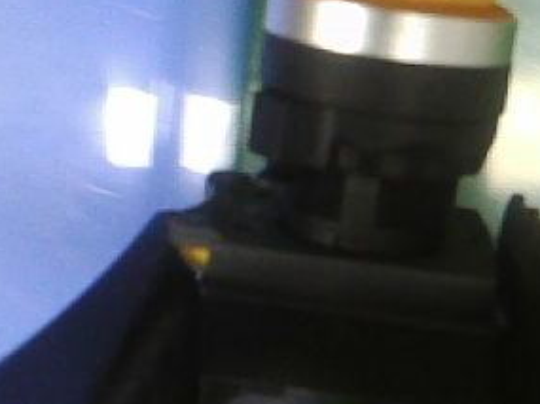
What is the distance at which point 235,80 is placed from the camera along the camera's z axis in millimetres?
206

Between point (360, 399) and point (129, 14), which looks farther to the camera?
point (129, 14)

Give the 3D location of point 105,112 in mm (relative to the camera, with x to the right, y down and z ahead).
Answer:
(-43, -23, 245)

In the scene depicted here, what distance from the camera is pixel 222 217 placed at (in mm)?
109

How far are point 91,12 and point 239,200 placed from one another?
0.145m

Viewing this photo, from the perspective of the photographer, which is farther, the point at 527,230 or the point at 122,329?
the point at 527,230

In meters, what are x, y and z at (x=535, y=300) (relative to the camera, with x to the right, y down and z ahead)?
(0.029, 0.011, 0.101)

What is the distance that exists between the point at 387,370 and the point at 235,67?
11.6 cm

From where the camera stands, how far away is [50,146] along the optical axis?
9.75 inches

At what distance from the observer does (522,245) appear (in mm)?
110

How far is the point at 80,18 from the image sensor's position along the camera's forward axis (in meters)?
0.242

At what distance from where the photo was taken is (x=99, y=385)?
8.2 cm

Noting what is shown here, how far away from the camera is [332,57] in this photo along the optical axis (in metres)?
0.098

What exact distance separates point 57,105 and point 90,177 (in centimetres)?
2.0

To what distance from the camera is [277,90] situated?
0.104m

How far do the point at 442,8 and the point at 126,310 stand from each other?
45 millimetres

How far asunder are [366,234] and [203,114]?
0.371ft

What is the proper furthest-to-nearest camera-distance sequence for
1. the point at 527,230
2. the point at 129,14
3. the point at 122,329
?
the point at 129,14 → the point at 527,230 → the point at 122,329

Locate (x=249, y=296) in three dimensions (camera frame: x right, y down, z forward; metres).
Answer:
(-0.002, 0.010, 0.102)

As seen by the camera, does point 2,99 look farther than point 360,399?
Yes

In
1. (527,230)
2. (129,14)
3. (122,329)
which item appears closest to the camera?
(122,329)

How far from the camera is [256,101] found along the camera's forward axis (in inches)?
4.28
